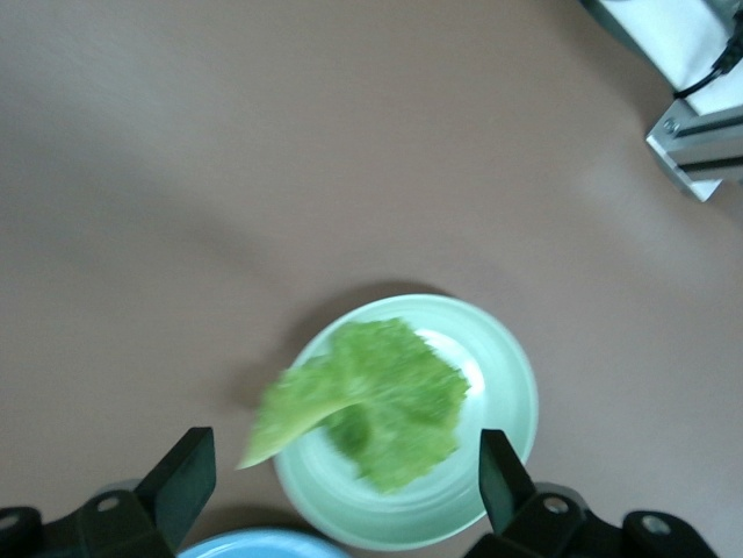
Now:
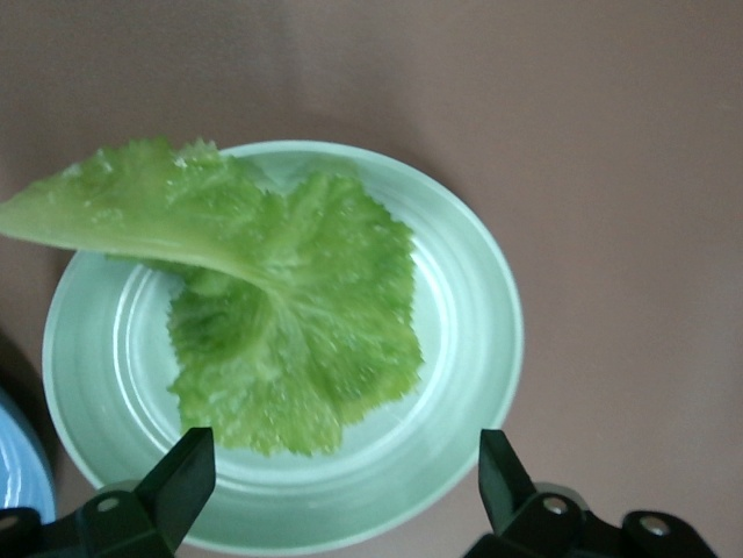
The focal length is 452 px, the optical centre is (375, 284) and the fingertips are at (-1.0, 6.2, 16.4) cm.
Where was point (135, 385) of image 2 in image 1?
[340, 488]
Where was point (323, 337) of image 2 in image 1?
[401, 400]
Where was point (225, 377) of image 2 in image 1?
[373, 453]
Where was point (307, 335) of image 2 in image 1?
[393, 405]
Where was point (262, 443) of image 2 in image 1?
[420, 470]
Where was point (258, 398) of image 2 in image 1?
[396, 451]
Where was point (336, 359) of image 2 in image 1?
[417, 403]
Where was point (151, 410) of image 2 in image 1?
[356, 495]
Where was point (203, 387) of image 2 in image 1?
[367, 465]
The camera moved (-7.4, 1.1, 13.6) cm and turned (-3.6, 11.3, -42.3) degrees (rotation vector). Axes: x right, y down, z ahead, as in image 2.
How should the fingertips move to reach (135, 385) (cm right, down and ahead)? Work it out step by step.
Same point in image 1: (340, 488)
Lens distortion: small
With the camera's turn undone = (340, 488) rotated by (3.6, -11.3, 42.3) degrees = (131, 358)
Shift in y = 358 - 385 = -27 px
Pixels from centre = 358 - 284 = 74 px
Depth = (focal length · move down - pixels from centre · move ahead) / shift = (452 · 1.1 - 74 · 13.6) / (-27) = (497.2 - 1006.4) / (-27) = -509.2 / (-27) = 18.9 cm
Right of the camera = (x - centre x) · depth / focal length = (135 - 375) · 18.9 / 452 = -10.0 cm
Down from the camera = (y - centre y) · depth / focal length = (385 - 284) · 18.9 / 452 = 4.2 cm
Offset = (right, down, depth) - fingertips = (-10.0, 4.2, 18.9) - (-1.0, 6.2, 16.4) = (-9.0, -2.0, 2.5) cm
Would the fingertips close on that exact spot? no
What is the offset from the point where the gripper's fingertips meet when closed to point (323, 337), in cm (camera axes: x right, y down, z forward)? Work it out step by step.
Same point in image 1: (401, 400)
Lens distortion: small
With the camera's turn undone = (401, 400) rotated by (3.6, -11.3, 42.3) degrees = (243, 330)
Shift in x = 243 - 323 = -80 px
Pixels from centre = 243 - 375 = -132 px
Depth = (focal length · move right - pixels from centre · move ahead) / shift = (452 · (-7.4) - (-132) · 13.6) / (-80) = (-3344.8 - (-1795.2)) / (-80) = -1549.6 / (-80) = 19.4 cm
Right of the camera = (x - centre x) · depth / focal length = (323 - 375) · 19.4 / 452 = -2.2 cm
Down from the camera = (y - centre y) · depth / focal length = (337 - 284) · 19.4 / 452 = 2.3 cm
Offset = (right, down, depth) - fingertips = (-2.2, 2.3, 19.4) - (-1.0, 6.2, 16.4) = (-1.2, -3.9, 3.0) cm
Would the fingertips close on that exact spot? no
